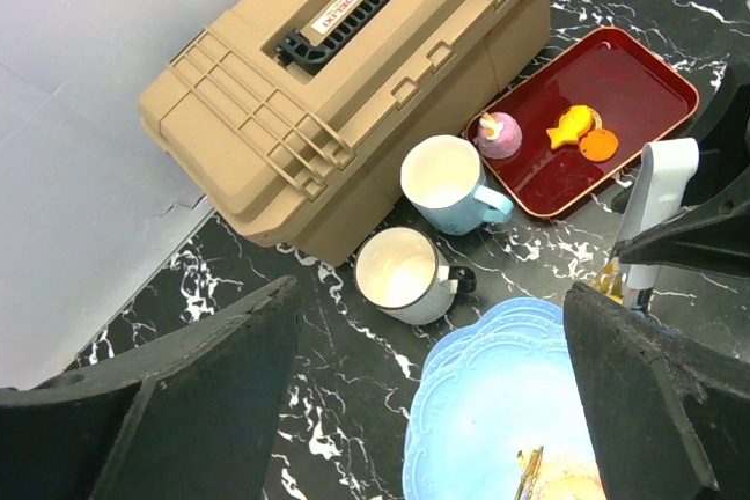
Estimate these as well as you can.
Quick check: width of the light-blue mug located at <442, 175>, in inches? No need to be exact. 3 in.
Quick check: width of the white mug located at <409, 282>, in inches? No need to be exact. 4 in.
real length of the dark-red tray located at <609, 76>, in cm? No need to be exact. 24 cm.
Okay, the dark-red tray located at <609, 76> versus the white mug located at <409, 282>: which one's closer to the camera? The white mug.
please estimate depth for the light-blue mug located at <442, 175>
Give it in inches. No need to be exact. 20 in.
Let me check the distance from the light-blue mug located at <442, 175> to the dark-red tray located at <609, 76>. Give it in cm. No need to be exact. 27 cm.
